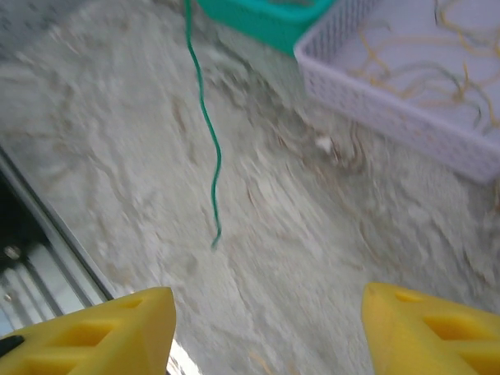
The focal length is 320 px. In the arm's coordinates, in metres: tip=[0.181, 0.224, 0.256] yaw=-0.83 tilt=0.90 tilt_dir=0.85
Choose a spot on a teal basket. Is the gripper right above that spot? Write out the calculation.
Teal basket: pixel (273, 11)
Where the gripper would land: (301, 323)
Gap right in the image ≈ -0.008 m
Gap up in the image ≈ 0.313 m
Image right, in the arm's axes = (cos(yaw), sin(yaw)) = (cos(-0.83), sin(-0.83)) = (0.675, -0.738)
Image up, in the arm's axes = (-sin(yaw), cos(yaw)) = (0.738, 0.675)
Move = gap right × image right + gap up × image up = -0.008 × (0.675, -0.738) + 0.313 × (0.738, 0.675) = (0.226, 0.217) m
Target = tip + move = (0.181, 0.224) + (0.226, 0.217) = (0.407, 0.441) m
Length of the move = √(0.226² + 0.217²) = 0.313 m
Lined up (within 0.02 m)? 0.313 ≥ 0.02, so no
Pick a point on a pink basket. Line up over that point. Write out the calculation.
Pink basket: pixel (479, 159)
Where the gripper would land: (301, 323)
Gap right in the image ≈ 0.182 m
Gap up in the image ≈ 0.138 m
Image right, in the arm's axes = (cos(yaw), sin(yaw)) = (cos(-0.83), sin(-0.83)) = (0.675, -0.738)
Image up, in the arm's axes = (-sin(yaw), cos(yaw)) = (0.738, 0.675)
Move = gap right × image right + gap up × image up = 0.182 × (0.675, -0.738) + 0.138 × (0.738, 0.675) = (0.225, -0.041) m
Target = tip + move = (0.181, 0.224) + (0.225, -0.041) = (0.406, 0.183) m
Length of the move = √(0.225² + (-0.041)²) = 0.229 m
Lined up before the move (within 0.02 m)? 0.229 ≥ 0.02, so no
